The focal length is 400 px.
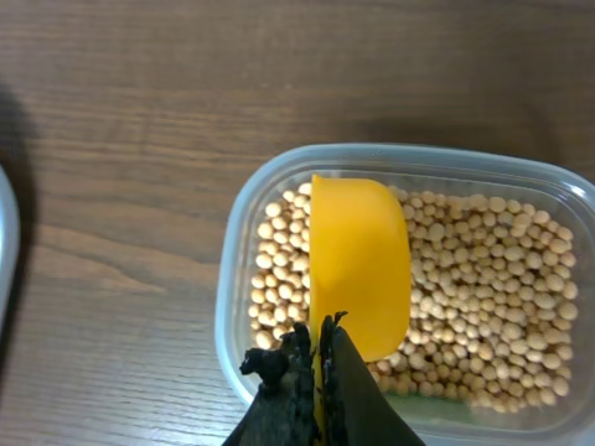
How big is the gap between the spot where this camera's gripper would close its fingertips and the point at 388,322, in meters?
0.038

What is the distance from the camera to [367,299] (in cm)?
12.1

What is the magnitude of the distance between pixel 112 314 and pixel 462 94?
0.248 meters

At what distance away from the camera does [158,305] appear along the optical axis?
0.240 meters

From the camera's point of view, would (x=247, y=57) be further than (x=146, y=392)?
Yes

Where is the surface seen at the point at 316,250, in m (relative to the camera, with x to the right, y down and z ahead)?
(0.006, 0.008, 0.122)

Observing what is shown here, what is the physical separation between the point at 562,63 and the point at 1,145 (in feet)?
1.171

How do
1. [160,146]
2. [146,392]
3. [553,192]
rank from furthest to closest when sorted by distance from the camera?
[160,146] > [146,392] > [553,192]

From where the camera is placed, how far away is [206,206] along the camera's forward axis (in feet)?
0.804

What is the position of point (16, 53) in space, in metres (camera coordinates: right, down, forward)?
(-0.192, -0.116, 0.275)

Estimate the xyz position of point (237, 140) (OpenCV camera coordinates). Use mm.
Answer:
(-37, -51, 249)

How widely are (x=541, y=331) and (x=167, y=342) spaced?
194 millimetres

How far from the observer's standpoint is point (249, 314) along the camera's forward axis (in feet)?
0.564

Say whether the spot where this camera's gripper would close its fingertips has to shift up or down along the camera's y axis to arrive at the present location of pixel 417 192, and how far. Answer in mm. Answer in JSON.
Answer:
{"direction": "up", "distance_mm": 48}

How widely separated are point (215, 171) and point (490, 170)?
0.509ft

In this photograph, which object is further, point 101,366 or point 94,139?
point 94,139

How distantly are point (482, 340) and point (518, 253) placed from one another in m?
0.043

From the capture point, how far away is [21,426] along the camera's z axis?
9.39 inches

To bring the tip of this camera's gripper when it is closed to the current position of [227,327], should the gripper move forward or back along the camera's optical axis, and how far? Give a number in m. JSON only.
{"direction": "forward", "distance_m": 0.067}

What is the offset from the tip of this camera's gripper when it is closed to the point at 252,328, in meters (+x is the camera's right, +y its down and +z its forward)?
(-0.021, 0.011, 0.076)

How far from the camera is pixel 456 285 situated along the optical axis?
190mm

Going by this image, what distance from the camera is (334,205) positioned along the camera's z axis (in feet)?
0.430

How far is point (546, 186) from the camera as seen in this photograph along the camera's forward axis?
0.523ft

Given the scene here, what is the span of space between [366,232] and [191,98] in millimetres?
178

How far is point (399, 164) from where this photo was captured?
0.169 m

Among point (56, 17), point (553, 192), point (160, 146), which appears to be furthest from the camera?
point (56, 17)

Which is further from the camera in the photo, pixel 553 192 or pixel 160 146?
pixel 160 146
